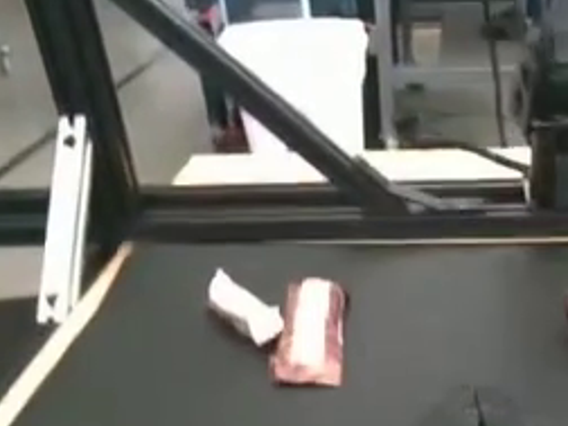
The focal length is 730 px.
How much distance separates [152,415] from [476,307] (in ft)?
0.71

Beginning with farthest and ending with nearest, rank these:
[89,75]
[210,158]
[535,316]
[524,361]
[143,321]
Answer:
[210,158]
[89,75]
[143,321]
[535,316]
[524,361]

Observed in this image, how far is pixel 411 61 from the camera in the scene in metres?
3.06

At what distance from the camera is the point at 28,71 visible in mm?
4383

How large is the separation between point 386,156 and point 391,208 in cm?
16.3

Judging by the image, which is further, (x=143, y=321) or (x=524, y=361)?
(x=143, y=321)

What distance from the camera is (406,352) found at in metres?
0.45

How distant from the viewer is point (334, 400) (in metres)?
0.42

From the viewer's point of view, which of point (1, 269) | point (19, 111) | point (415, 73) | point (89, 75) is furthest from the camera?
point (19, 111)

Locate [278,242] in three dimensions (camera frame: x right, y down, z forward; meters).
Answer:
(-0.002, 0.024, 0.601)

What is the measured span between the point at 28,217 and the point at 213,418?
313 millimetres

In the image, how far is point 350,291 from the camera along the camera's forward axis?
20.43 inches

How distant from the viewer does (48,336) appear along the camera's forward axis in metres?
0.52

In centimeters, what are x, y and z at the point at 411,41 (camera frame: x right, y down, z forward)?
(56.2, -74.2, 323.0)

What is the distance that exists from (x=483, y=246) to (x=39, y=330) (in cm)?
32.3

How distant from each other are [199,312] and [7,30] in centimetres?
432.7

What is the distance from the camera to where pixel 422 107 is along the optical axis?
3.16m

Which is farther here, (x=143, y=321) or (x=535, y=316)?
(x=143, y=321)

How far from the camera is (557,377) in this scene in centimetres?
40.3

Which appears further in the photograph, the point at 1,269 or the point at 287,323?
the point at 1,269

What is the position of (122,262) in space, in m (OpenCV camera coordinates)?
(-0.123, 0.040, 0.603)

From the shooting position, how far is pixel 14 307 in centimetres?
226.6

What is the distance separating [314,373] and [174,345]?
10.5 cm
